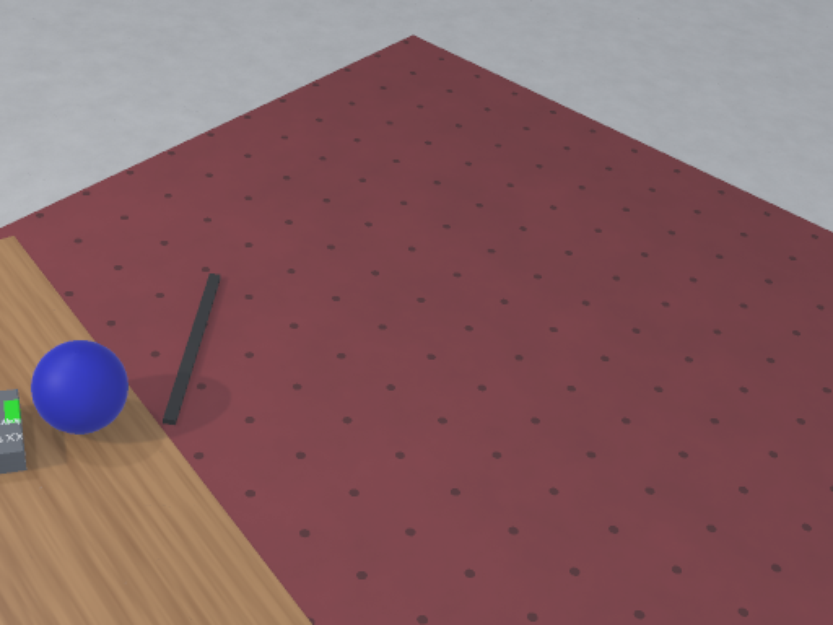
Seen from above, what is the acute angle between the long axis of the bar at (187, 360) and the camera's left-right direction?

Roughly 86 degrees.

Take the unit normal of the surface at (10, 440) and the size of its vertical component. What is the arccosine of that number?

Roughly 0 degrees.

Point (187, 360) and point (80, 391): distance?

Roughly 4.8 inches.

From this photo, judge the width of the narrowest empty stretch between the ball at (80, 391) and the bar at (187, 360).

Roughly 1.2 inches.

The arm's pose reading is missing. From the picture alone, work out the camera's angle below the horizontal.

Roughly 39 degrees.

